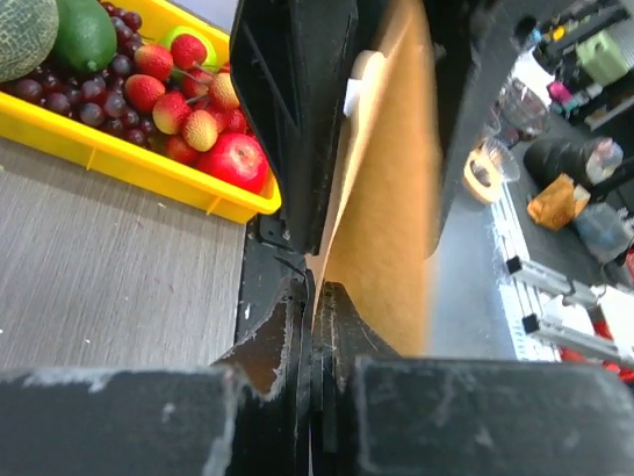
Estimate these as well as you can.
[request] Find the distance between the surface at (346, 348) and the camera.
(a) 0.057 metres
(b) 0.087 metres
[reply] b
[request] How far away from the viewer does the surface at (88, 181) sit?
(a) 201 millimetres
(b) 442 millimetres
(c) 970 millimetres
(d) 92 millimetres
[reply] b
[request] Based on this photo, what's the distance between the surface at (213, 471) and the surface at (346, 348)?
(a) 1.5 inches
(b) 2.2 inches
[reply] b
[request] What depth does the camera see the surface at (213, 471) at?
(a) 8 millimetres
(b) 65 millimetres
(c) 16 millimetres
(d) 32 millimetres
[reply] d
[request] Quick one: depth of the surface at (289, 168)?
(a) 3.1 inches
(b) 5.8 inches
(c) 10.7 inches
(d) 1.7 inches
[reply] b
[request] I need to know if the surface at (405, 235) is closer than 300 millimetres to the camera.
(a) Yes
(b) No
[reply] a
